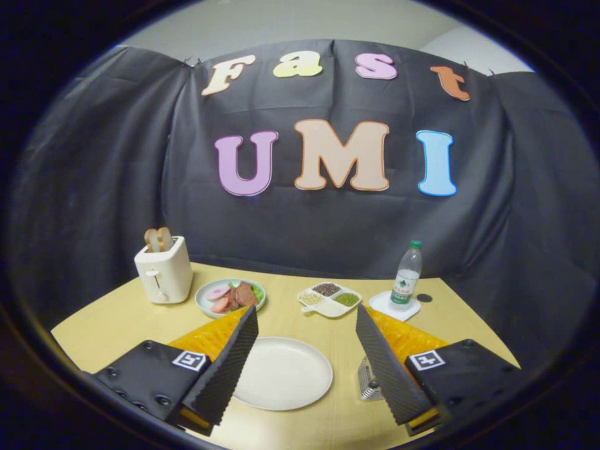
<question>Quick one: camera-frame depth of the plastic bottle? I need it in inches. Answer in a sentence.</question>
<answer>The camera's distance to the plastic bottle comes out to 18.4 inches.</answer>
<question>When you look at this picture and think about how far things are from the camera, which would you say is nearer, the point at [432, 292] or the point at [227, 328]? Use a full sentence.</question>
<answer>Comparing how far the point at [432, 292] and the point at [227, 328] are from the camera, the nearer is the point at [227, 328].</answer>
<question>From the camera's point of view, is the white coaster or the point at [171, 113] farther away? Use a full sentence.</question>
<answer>Depth comparison of the point at [171, 113] and the white coaster: the farther is the point at [171, 113].</answer>
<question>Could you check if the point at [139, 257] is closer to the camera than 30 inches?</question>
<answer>yes</answer>
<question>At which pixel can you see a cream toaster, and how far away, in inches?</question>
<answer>[164, 270], 16.6 inches</answer>
